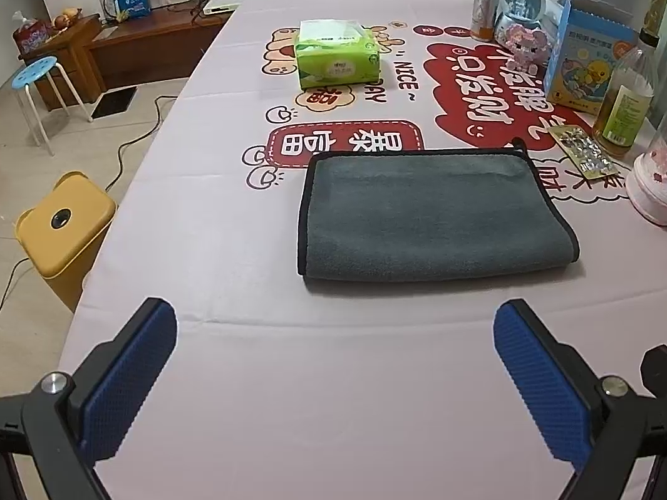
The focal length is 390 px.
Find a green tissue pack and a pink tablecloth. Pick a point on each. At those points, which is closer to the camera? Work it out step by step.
Green tissue pack: pixel (337, 58), depth ≈ 58.5 cm
Pink tablecloth: pixel (334, 396), depth ≈ 30.2 cm
Comparison: 30.2 < 58.5
Closer: pink tablecloth
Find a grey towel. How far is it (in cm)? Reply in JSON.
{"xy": [431, 212], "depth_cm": 42.0}
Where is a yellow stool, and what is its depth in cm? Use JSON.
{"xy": [64, 221], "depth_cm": 85.8}
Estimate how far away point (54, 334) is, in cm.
108.3
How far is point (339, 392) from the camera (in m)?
0.304
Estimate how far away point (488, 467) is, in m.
0.243
